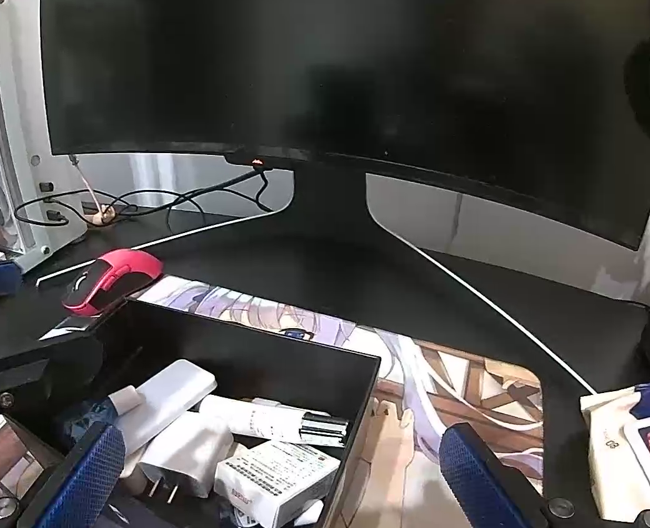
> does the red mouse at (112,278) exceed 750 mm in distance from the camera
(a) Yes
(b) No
b
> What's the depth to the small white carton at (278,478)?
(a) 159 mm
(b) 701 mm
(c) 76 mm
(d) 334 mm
a
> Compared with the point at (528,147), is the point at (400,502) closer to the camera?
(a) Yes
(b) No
a
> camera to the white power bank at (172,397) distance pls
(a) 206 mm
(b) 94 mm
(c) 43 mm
a
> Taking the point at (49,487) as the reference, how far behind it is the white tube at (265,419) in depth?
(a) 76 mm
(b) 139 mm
b
